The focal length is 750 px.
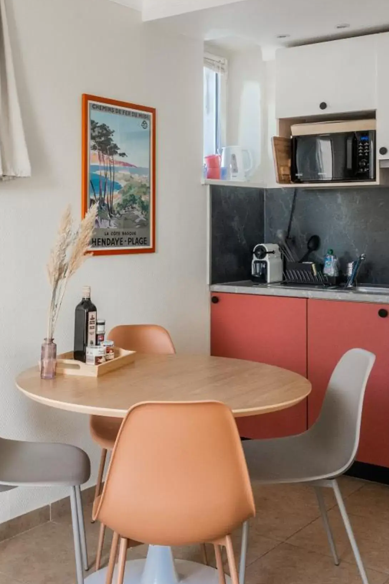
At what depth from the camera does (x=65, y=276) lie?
113 inches

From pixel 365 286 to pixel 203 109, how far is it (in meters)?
1.38

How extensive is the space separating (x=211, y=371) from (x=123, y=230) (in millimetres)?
1219

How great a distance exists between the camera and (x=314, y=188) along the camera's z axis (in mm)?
4490

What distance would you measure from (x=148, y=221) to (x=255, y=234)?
1.08 metres

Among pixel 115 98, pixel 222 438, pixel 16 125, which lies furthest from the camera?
pixel 115 98

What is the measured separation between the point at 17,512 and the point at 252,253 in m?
2.24

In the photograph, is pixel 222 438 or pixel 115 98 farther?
pixel 115 98

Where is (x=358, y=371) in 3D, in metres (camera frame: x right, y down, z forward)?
(0.57, 0.27, 2.62)

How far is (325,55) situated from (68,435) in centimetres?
248

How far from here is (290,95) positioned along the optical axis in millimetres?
4318

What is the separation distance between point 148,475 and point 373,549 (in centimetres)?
156

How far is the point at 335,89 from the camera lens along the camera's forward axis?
413 cm

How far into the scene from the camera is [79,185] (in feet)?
11.4

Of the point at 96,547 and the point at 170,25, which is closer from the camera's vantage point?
the point at 96,547

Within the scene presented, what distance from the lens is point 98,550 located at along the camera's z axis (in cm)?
286

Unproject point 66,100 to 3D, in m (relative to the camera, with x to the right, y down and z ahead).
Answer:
(-0.59, -0.88, 3.38)

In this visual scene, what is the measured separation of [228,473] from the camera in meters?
1.98

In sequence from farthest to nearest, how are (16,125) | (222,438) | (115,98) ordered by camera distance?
(115,98) → (16,125) → (222,438)

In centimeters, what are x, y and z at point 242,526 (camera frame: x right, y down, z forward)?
(18, 91, 293)

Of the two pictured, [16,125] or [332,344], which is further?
[332,344]

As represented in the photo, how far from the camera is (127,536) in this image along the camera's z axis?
6.73ft

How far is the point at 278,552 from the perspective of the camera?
307cm
